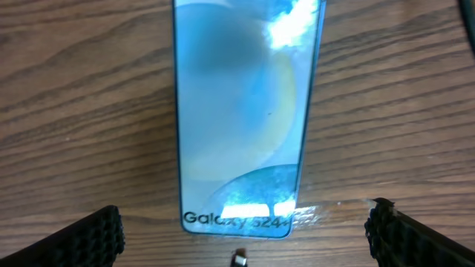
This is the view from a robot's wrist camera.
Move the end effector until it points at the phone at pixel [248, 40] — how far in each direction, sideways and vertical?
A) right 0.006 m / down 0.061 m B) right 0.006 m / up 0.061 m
B)
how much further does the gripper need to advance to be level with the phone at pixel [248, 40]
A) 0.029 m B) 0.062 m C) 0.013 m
B)
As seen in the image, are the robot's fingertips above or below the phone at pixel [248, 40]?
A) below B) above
A)
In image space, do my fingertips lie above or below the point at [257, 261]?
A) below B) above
B)
